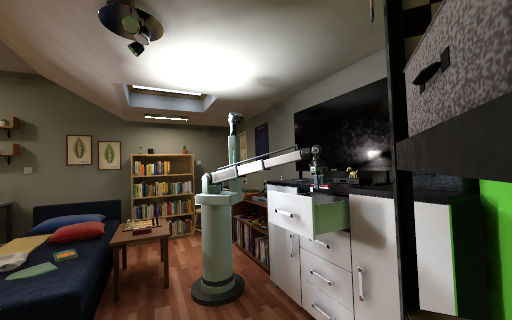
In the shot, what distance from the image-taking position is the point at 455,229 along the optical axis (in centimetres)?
81.6

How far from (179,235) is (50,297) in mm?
2275

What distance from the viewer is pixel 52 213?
8.906ft

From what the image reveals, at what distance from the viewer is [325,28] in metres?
1.25

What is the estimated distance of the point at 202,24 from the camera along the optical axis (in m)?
1.18

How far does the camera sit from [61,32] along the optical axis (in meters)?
1.36

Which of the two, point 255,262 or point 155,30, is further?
point 255,262

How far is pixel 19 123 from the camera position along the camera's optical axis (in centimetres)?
282.2

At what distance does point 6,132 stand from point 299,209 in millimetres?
3775

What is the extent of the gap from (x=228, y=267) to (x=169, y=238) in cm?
187.2

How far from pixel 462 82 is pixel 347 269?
1.27m

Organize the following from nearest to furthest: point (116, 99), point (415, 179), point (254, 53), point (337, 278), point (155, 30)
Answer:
point (415, 179) < point (155, 30) < point (337, 278) < point (254, 53) < point (116, 99)

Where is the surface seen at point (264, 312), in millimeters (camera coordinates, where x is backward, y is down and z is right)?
(-1620, 1144, 64)

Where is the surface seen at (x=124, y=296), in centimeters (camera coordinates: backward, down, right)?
(-188.9, 119.4, -115.0)

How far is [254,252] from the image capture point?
2494 millimetres

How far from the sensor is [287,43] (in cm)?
139.2

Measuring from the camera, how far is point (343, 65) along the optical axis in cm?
172.8

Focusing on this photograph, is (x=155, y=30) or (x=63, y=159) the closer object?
(x=155, y=30)

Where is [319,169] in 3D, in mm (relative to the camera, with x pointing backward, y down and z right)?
(-1272, 56, 374)

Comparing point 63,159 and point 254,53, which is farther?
point 63,159

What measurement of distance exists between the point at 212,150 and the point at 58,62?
7.649ft

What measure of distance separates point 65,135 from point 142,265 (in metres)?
2.15

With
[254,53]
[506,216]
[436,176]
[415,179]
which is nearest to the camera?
[506,216]
